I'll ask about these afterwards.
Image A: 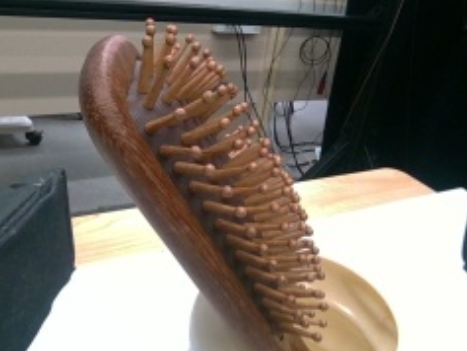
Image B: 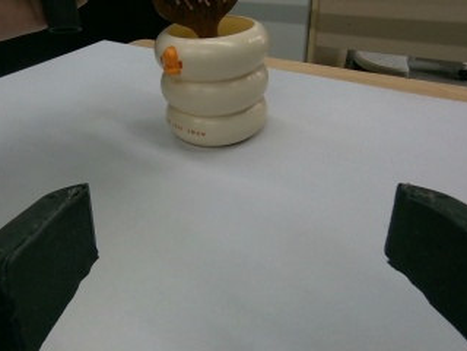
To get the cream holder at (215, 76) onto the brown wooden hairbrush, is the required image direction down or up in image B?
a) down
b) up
b
